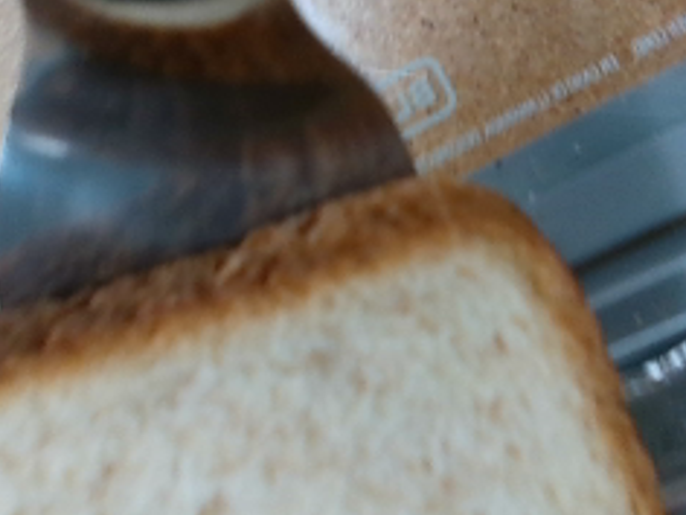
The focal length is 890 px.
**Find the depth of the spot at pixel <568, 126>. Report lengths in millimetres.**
152 mm

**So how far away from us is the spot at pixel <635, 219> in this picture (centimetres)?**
15.0 cm

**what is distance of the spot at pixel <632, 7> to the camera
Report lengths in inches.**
8.1 in

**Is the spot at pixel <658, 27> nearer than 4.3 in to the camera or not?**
nope

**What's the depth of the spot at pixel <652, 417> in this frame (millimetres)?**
146 mm

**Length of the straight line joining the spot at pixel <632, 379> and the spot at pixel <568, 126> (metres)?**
0.044 m

